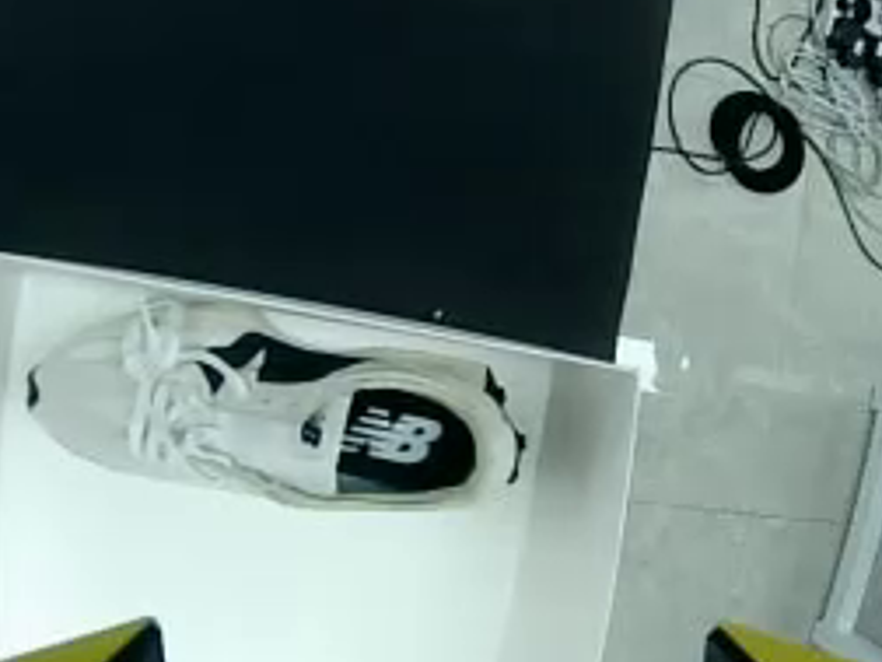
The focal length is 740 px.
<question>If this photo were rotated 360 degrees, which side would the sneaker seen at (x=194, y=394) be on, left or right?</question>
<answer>Left.</answer>
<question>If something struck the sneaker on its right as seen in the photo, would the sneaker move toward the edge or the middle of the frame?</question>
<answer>The edge.</answer>
